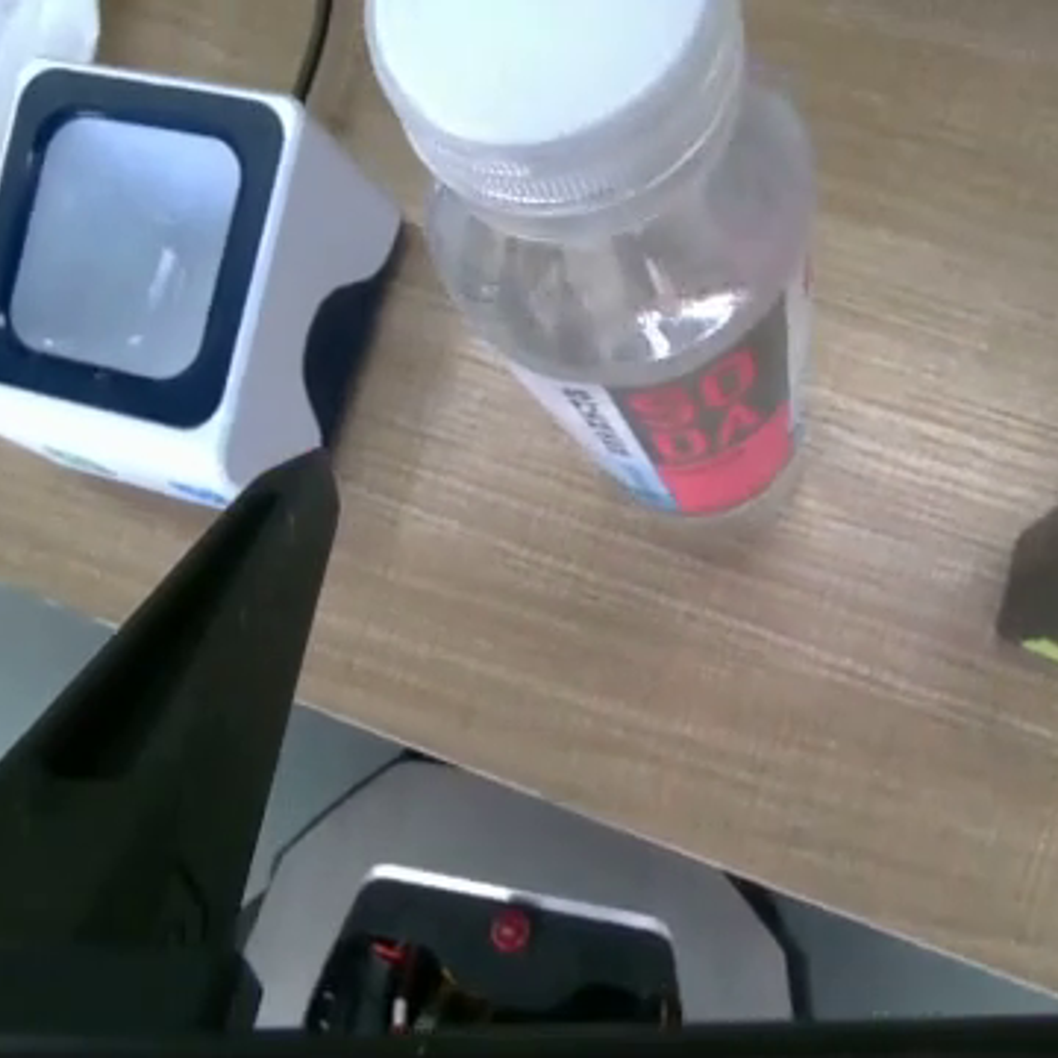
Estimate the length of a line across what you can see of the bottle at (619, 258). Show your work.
Real size ≈ 5.0 cm
Opposite edges: (436, 258), (803, 258)
Size in the image = 803 - 436 = 367 px
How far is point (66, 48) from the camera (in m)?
0.318
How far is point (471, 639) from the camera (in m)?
0.292
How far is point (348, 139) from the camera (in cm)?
32.7
